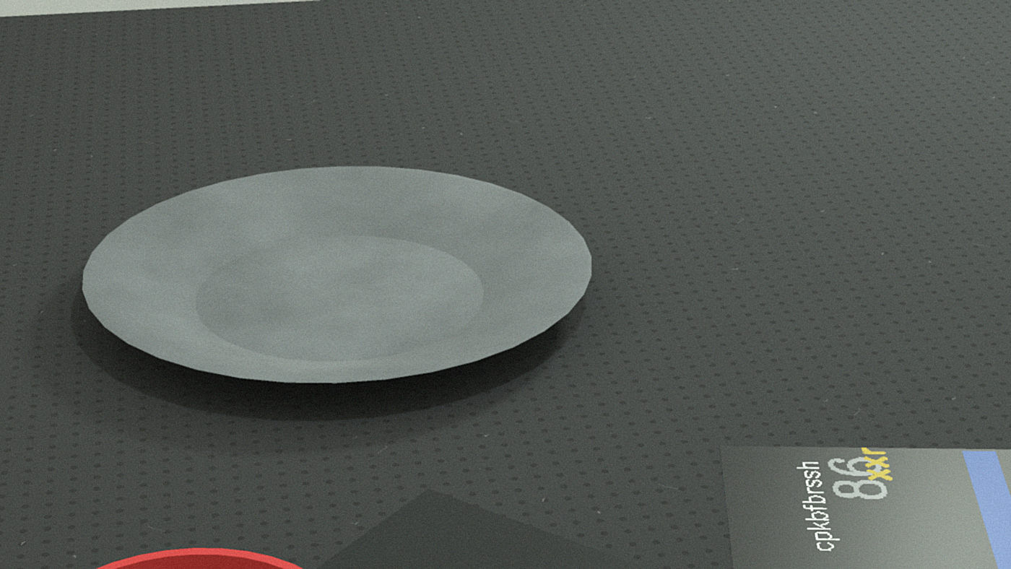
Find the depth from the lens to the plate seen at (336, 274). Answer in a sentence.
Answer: The z-distance from the camera to the plate seen at (336, 274) is 95.9 centimetres.
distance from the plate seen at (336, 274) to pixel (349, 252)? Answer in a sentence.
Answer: Pixel (349, 252) lies at a distance from the plate seen at (336, 274) of about 2.3 centimetres.
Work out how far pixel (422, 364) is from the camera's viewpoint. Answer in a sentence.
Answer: Pixel (422, 364) sits 85.9 centimetres from the camera.
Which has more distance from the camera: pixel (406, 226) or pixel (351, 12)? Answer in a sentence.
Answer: Checking pixel (351, 12) against pixel (406, 226), the farther from the camera turns out to be pixel (351, 12).
